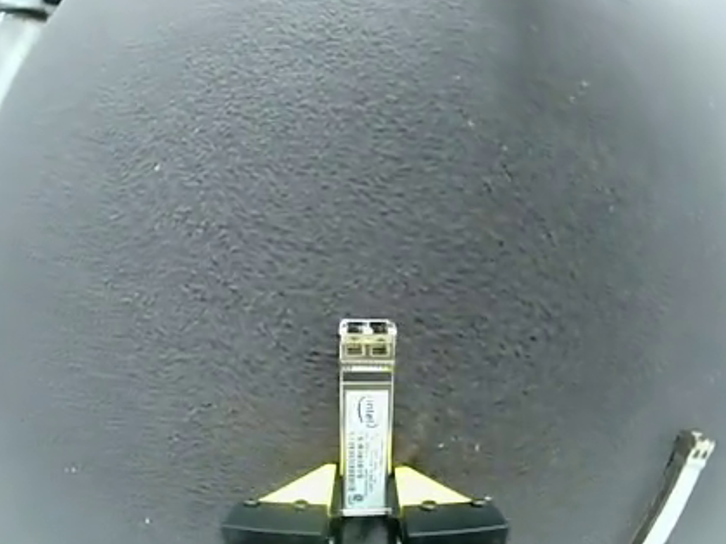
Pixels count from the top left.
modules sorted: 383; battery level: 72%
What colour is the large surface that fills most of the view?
Dark grey

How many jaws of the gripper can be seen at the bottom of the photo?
There are two jaws.

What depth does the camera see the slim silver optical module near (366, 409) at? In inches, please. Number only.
3.6

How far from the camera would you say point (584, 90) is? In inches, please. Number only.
4.0

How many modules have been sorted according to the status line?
383 modules

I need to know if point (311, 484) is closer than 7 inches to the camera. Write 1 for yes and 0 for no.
1

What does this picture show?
A gripper with yellow-tipped jaws holds a slim metal module with a white label over a dark textured surface, with a similar-looking item lying at the lower right.

